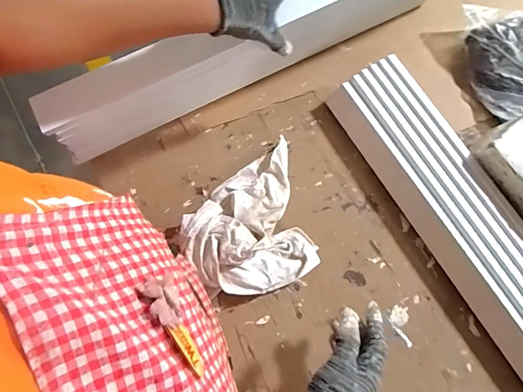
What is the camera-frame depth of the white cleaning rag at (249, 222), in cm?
53.5
